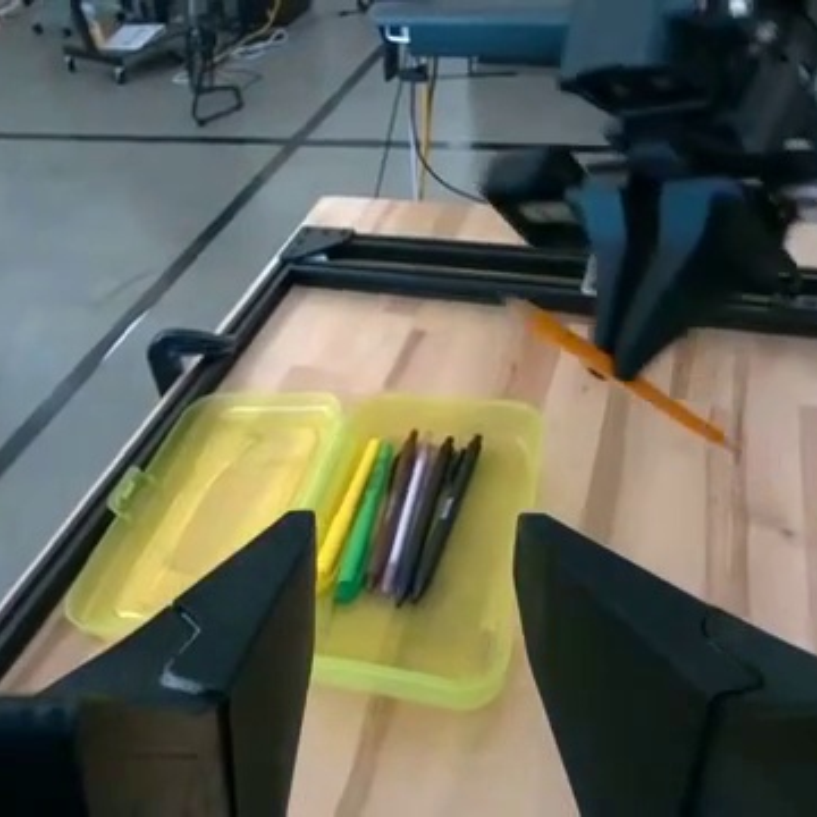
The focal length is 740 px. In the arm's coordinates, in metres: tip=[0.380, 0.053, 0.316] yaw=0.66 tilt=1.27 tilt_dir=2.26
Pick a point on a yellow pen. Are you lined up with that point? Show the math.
Yellow pen: at (359, 477)
Spot straight below the gripper: below the picture
Error right in the picture ≈ -0.031 m
Error up in the picture ≈ 0.312 m
Picture right, in the arm's axes = (cos(yaw), sin(yaw)) = (cos(0.66), sin(0.66)) = (0.790, 0.613)
Picture up, in the arm's axes = (-sin(yaw), cos(yaw)) = (-0.613, 0.790)
Move = error right × picture right + error up × picture up = -0.031 × (0.790, 0.613) + 0.312 × (-0.613, 0.790) = (-0.216, 0.227) m
Target = tip + move = (0.380, 0.053) + (-0.216, 0.227) = (0.164, 0.280) m
Length of the move = √((-0.216)² + 0.227²) = 0.313 m
Lined up (within 0.02 m)? 0.313 ≥ 0.02, so no
